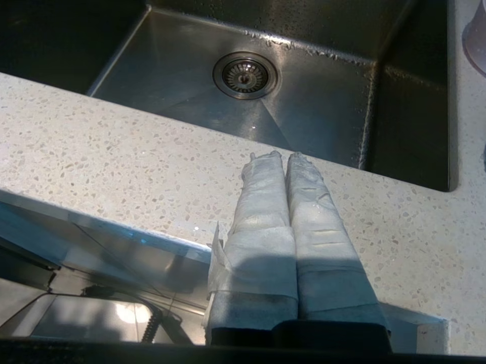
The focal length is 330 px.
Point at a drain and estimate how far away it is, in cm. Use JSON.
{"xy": [243, 70], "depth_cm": 60.5}
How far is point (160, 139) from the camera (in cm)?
26.7
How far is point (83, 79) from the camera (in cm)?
53.1
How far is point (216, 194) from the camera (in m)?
0.25
